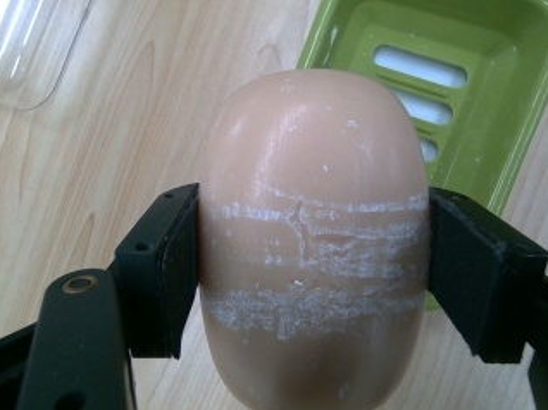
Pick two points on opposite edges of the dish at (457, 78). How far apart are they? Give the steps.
True span ≈ 9.1 cm
Edges: (316, 19), (542, 113)
Span in pixels = √((542 - 316)² + (113 - 19)²) = 245 px
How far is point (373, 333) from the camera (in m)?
0.079
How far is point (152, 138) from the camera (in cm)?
19.4
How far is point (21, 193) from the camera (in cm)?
20.6
